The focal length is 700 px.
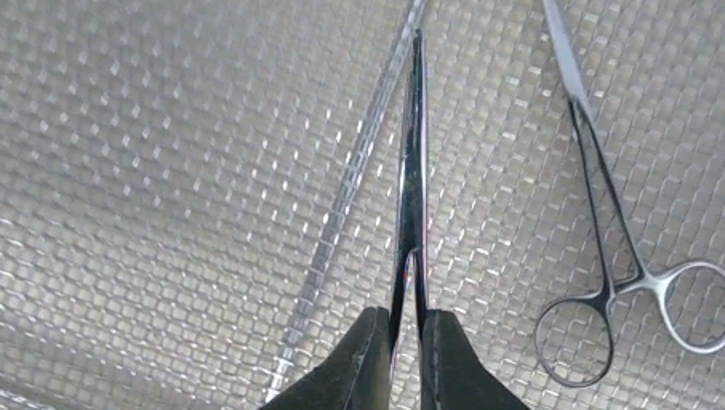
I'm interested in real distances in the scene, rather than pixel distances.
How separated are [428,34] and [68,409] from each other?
16.4 centimetres

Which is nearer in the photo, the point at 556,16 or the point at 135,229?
the point at 556,16

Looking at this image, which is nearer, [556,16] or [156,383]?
[556,16]

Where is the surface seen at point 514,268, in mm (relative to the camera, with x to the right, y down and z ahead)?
(47, 19, 209)

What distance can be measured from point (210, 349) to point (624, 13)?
16.4cm

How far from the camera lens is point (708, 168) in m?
0.201

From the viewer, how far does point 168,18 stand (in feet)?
0.726

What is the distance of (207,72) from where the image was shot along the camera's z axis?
0.722 feet

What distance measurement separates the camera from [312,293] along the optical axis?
8.56 inches

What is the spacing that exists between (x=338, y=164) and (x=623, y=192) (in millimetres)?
87

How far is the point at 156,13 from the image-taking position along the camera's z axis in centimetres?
22.2

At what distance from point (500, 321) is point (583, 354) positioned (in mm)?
28

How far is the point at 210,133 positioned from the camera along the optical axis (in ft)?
0.723

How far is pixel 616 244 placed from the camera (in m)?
0.205

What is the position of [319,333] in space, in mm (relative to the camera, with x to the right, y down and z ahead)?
(-13, 40, 218)

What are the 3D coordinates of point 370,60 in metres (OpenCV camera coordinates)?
(0.003, -0.044, 0.214)

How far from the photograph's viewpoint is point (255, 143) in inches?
8.61

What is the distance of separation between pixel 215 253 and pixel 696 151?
15.1cm

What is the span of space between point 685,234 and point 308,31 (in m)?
0.130

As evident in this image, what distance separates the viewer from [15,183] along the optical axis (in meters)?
0.229
